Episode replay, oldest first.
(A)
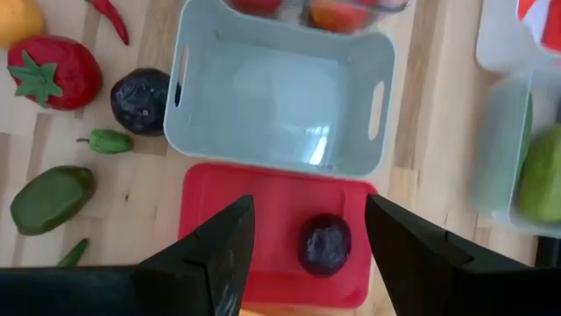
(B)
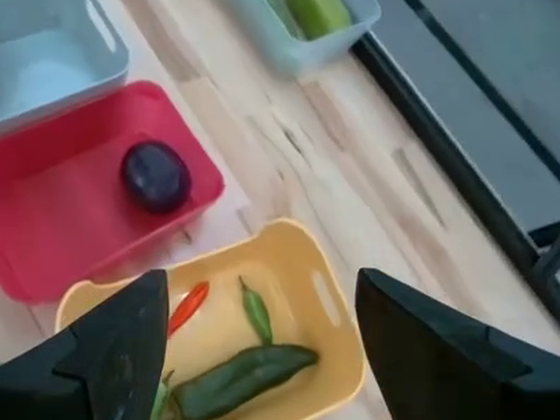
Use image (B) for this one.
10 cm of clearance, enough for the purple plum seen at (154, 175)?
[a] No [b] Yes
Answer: [b] Yes
